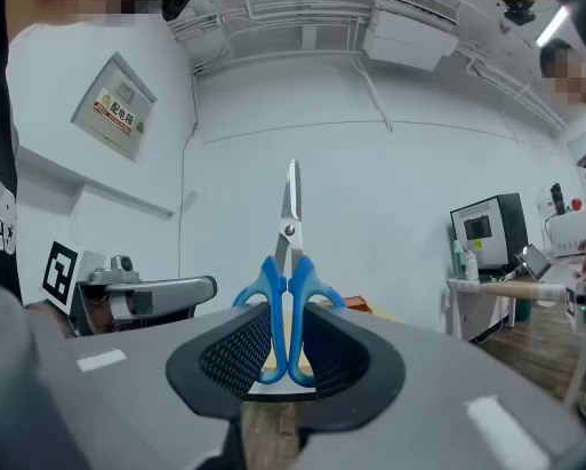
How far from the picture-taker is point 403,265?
3.712 ft

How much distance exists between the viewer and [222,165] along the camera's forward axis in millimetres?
1257

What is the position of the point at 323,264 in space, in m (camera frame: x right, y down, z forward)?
(0.208, 0.202, 1.155)

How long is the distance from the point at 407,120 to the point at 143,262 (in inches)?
93.76

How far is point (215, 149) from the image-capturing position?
1274 mm

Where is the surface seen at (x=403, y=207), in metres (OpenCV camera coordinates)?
(0.842, -0.195, 1.174)

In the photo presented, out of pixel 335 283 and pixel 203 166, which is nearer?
pixel 335 283

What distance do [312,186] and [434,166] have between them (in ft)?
3.710

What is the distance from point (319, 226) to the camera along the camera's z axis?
1.182m

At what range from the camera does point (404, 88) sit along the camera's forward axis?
1.300 meters

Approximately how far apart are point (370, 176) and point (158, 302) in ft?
4.555

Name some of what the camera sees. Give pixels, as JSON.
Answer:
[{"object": "scissors", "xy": [288, 273]}]

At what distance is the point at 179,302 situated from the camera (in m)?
0.141

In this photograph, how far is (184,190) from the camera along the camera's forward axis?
1121 millimetres

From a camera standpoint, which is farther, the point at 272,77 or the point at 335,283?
the point at 272,77

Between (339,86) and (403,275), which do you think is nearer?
(403,275)

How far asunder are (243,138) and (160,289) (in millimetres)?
1452

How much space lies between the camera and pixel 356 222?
1176 mm
